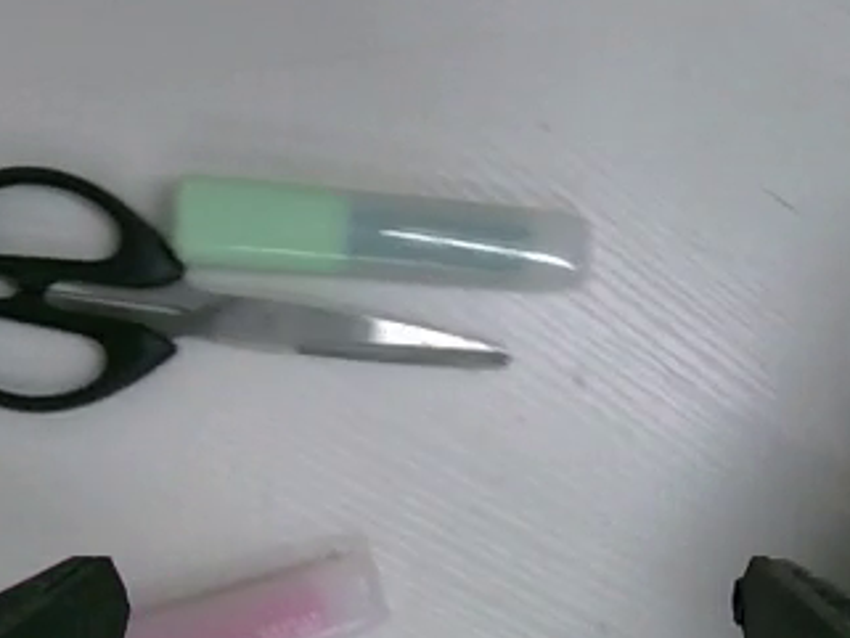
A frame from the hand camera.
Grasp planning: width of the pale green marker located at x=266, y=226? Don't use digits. Two centimetres
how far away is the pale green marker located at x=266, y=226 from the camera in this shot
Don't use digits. Twenty-eight centimetres
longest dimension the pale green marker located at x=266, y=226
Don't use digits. Twelve centimetres
